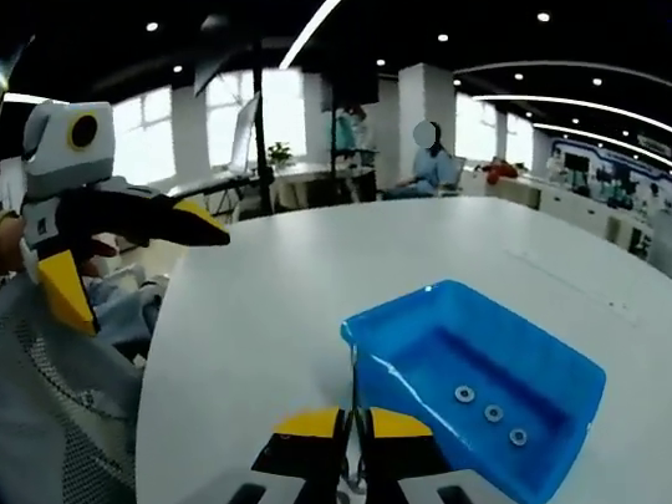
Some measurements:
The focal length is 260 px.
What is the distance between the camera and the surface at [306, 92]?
12.3 ft
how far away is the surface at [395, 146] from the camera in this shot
14.2 ft
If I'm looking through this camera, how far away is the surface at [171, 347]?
0.7 ft
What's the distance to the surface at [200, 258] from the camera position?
1.5 ft
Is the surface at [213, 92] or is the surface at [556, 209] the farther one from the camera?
The surface at [213, 92]
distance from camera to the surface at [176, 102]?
10.1 ft
